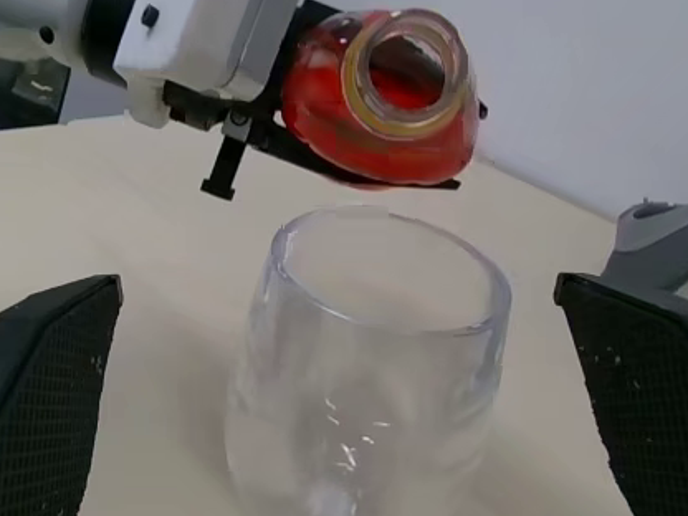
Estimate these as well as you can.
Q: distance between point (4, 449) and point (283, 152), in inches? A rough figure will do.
6 inches
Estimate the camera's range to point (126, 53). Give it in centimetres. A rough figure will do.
17 centimetres
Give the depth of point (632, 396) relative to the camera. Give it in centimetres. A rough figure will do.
9 centimetres
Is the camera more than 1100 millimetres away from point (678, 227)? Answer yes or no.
no
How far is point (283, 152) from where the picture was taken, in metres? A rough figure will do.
0.21 metres
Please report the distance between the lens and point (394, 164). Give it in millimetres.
173 millimetres
